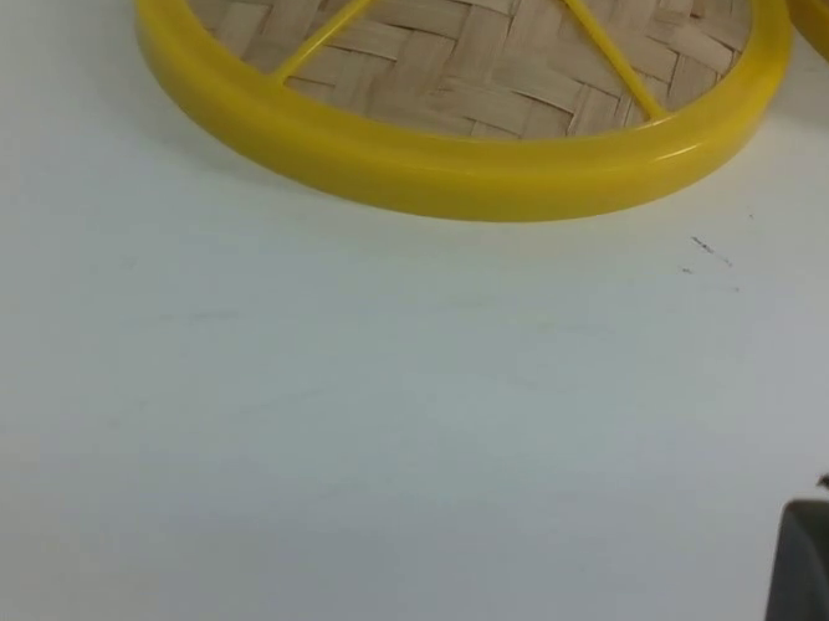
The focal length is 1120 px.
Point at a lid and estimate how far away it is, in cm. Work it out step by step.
Position in the image: (470, 31)
Edge pixels: (141, 23), (788, 34)
Size in the image = sqrt((788 - 141)^2 + (34 - 23)^2) = 647 px
Real size ≈ 20.0 cm
Distance from the camera = focal length * real size / size in the image = 1120 * 20.0 / 647 = 34.6 cm
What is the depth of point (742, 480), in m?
0.252
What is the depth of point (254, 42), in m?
0.318
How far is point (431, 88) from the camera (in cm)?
31.0
